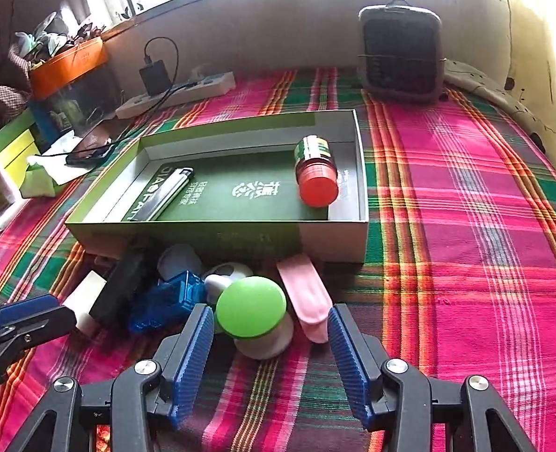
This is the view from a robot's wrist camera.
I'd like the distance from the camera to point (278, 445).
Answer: 10.3 centimeters
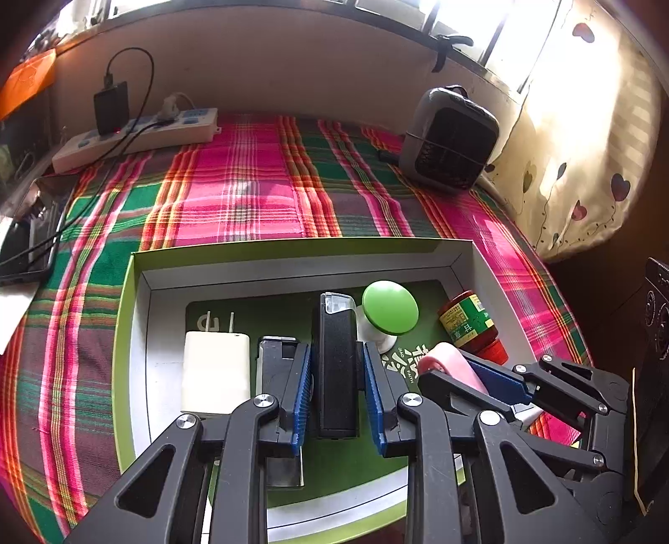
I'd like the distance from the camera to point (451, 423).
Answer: 6.8 centimeters
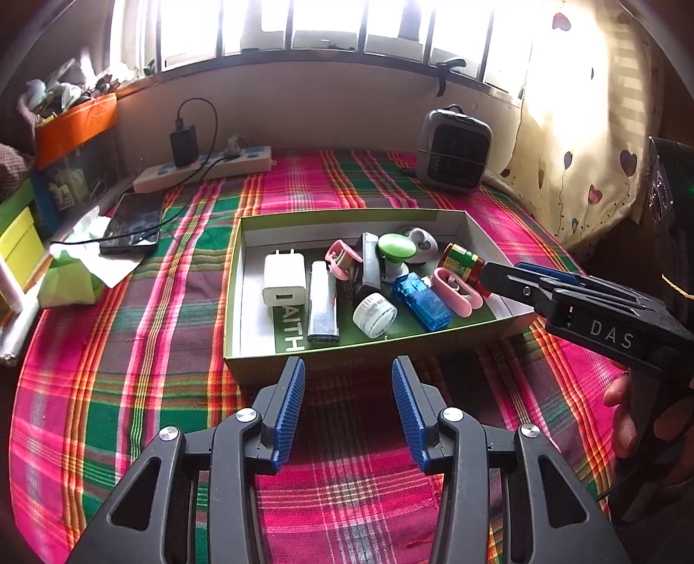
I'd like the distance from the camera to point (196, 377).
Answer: 15.5 centimeters
